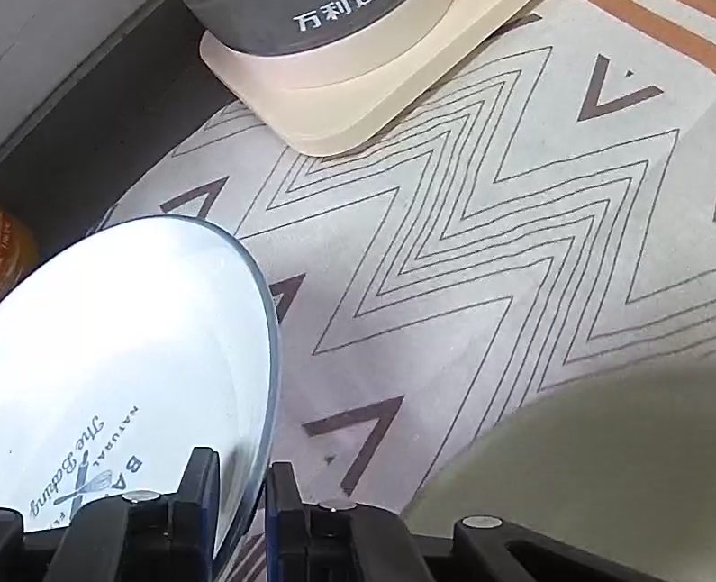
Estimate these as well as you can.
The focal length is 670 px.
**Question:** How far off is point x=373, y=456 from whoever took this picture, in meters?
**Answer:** ~0.267 m

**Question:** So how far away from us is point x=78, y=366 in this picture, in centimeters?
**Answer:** ~19.3 cm

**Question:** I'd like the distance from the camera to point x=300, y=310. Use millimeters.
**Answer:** ~314 mm

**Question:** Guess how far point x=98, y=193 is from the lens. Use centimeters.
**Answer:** ~40.6 cm

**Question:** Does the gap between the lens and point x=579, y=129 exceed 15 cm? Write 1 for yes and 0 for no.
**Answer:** 1

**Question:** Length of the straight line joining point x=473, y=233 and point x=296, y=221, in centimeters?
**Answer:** ~9.3 cm

